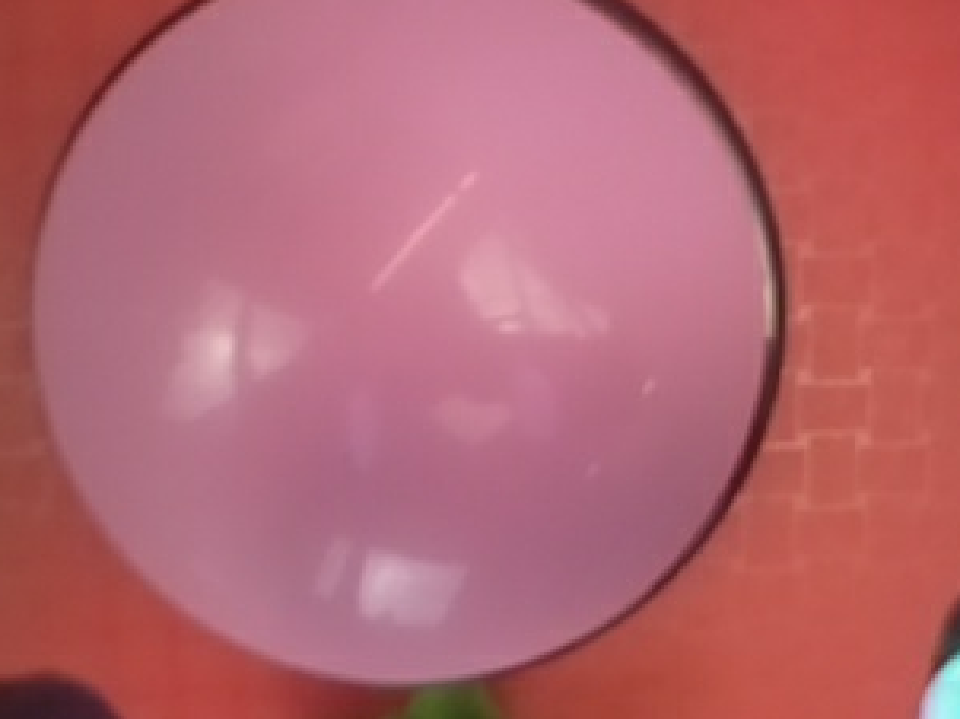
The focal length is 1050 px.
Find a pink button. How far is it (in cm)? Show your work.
Location: (405, 291)
Opposite edges: (33, 314), (777, 314)
Size in pixels = 777 − 33 = 744 px
Physical size ≈ 7.2 cm
Depth = focal length × physical size ÷ size in pixels = 1050 × 7.2 ÷ 744 = 10.2 cm
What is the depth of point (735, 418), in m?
0.104
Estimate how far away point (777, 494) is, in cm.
13.7
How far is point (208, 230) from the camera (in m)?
0.097
